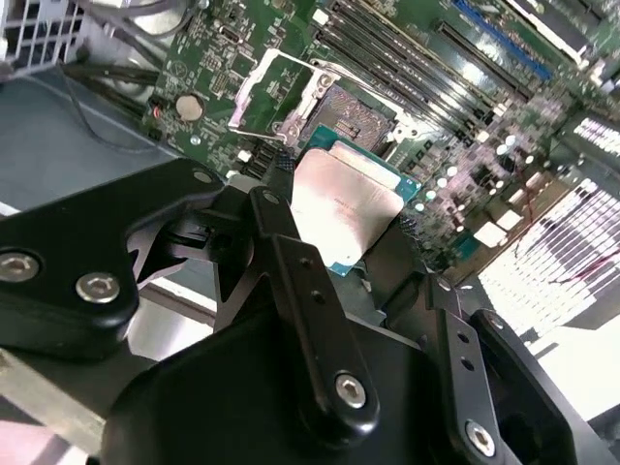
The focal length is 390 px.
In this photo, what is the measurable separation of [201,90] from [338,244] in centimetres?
20.3

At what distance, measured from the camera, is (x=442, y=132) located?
0.31m

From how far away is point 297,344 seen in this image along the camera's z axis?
0.220ft

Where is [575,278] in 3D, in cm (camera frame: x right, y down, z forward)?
(17.6, 3.2, 25.0)

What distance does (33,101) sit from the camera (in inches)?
10.54

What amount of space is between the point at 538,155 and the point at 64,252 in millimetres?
343

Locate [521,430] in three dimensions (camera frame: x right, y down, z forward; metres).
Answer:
(0.051, 0.048, 0.090)

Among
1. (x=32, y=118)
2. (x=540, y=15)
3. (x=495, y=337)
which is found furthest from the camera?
(x=32, y=118)

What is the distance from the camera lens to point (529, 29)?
0.676 ft

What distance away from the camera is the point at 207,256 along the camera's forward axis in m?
0.10

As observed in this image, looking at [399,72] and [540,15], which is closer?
[540,15]

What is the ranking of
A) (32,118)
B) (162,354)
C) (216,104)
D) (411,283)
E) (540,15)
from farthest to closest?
(162,354), (216,104), (32,118), (540,15), (411,283)

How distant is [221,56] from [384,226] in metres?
0.20

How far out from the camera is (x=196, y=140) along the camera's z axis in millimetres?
315

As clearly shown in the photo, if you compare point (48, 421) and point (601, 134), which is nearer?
point (48, 421)

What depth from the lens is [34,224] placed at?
0.07m

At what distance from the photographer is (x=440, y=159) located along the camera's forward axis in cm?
31.8

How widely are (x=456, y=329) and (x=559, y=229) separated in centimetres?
24.1

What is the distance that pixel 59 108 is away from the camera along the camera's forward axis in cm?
27.8

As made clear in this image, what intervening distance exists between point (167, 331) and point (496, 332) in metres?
0.34

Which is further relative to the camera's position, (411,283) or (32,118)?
(32,118)

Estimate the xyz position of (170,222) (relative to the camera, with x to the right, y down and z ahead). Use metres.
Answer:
(-0.034, -0.002, 0.095)

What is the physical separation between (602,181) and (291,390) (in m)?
0.30
